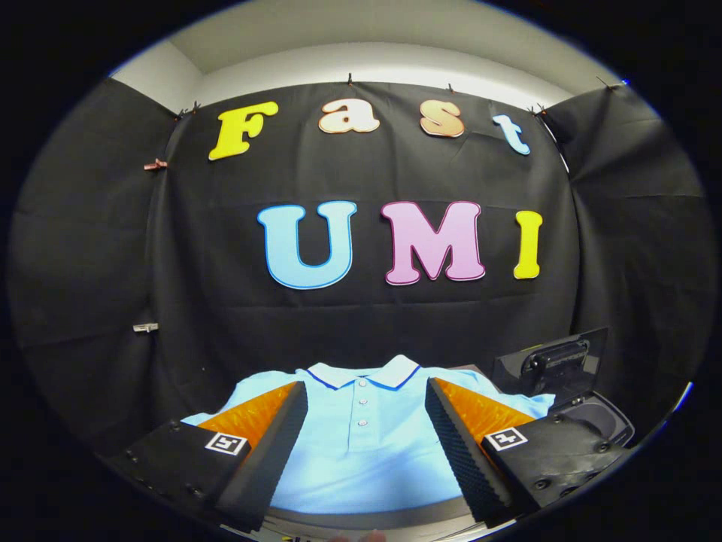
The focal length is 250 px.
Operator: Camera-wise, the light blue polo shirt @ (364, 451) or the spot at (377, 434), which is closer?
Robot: The light blue polo shirt @ (364, 451), it seems.
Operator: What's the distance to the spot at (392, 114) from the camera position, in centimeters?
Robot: Around 80 cm.
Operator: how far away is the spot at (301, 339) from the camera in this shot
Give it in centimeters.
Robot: Depth: 79 cm.
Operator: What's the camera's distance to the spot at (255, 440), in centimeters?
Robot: Estimated at 7 cm.
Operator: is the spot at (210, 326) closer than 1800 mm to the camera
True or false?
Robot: True
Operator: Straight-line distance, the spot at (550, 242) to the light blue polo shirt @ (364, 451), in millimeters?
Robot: Roughly 1098 mm in a straight line.
